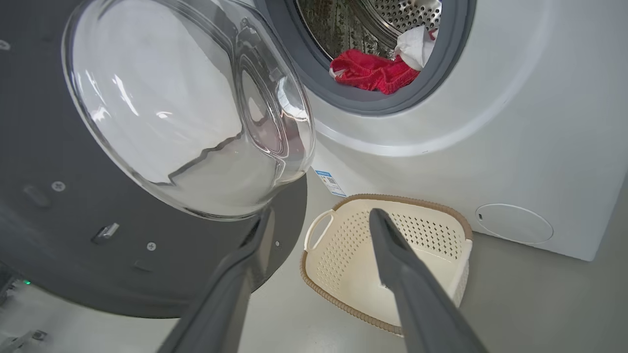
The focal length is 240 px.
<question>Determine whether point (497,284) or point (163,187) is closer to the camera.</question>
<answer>point (163,187)</answer>
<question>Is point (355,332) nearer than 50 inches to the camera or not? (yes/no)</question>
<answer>Yes.</answer>
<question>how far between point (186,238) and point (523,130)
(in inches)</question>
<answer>15.2</answer>
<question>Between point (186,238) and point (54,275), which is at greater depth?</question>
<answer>point (186,238)</answer>
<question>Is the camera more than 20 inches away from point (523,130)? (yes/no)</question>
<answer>No.</answer>
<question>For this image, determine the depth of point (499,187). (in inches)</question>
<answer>13.8</answer>
